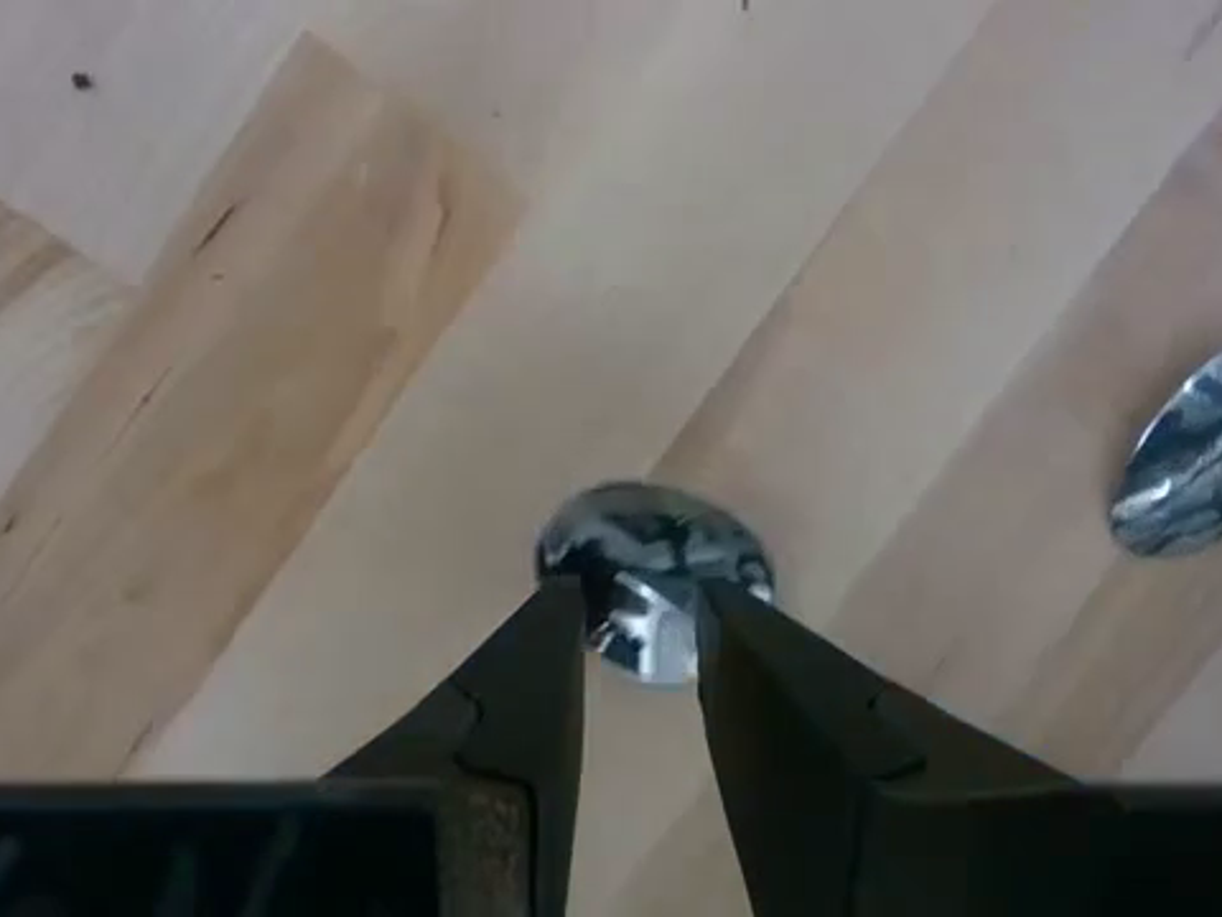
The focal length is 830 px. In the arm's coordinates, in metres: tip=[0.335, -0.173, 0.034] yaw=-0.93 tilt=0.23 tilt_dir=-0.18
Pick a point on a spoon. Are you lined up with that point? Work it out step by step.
Spoon: at (637, 566)
Where the gripper would land: (596, 545)
Error right in the picture ≈ 0.007 m
Error up in the picture ≈ -0.004 m
Picture right, in the arm's axes = (cos(yaw), sin(yaw)) = (cos(-0.93), sin(-0.93)) = (0.598, -0.802)
Picture up, in the arm's axes = (-sin(yaw), cos(yaw)) = (0.802, 0.598)
Move = error right × picture right + error up × picture up = 0.007 × (0.598, -0.802) + (-0.004) × (0.802, 0.598) = (0.001, -0.008) m
New position = tip + move = (0.335, -0.173) + (0.001, -0.008) = (0.336, -0.181) m
Distance to move = √(0.001² + (-0.008)²) = 0.008 m
Lined up (within 0.02 m)? 0.008 < 0.02, so yes
